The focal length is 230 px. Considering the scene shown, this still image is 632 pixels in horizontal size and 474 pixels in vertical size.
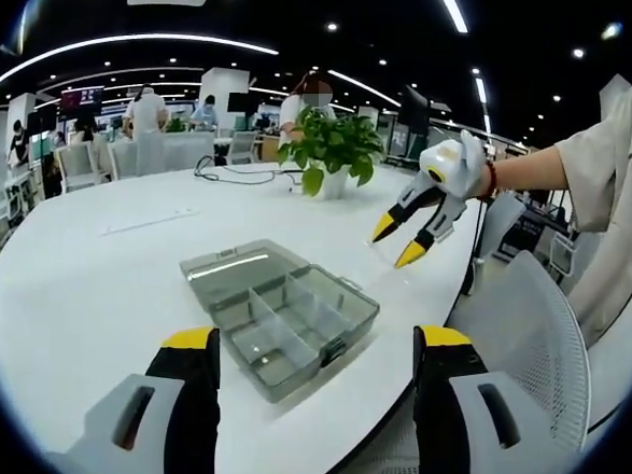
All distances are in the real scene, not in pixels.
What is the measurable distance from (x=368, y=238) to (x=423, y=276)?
170mm

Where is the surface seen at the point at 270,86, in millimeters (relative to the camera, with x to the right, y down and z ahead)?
(-1235, -4089, 5133)

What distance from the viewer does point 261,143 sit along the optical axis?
449.1 cm

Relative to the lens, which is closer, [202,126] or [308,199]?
[308,199]

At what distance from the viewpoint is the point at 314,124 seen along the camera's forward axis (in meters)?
0.703

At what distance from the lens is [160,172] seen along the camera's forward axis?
0.935m

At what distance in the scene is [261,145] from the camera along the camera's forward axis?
449.5 cm

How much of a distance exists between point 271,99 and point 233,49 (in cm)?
197.3

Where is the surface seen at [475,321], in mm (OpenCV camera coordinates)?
(218, 118, 239)

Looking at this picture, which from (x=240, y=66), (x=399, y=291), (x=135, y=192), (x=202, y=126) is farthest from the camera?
(x=240, y=66)

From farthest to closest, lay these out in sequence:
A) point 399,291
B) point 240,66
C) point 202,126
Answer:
point 240,66 → point 202,126 → point 399,291

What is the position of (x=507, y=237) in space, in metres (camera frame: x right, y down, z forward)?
(2.534, 0.034, 2.211)

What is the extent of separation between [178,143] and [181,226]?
0.808 meters

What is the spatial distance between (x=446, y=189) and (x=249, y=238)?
0.376m

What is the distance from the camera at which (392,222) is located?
322mm

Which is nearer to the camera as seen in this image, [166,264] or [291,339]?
[291,339]

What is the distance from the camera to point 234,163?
9.499ft

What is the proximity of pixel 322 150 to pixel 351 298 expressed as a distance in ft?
1.761

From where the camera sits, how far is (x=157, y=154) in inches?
35.44

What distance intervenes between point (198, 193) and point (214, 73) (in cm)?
570.6

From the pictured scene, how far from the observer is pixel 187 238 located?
419 mm

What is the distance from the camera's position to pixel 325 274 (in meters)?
0.310

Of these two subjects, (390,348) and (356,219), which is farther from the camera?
(356,219)
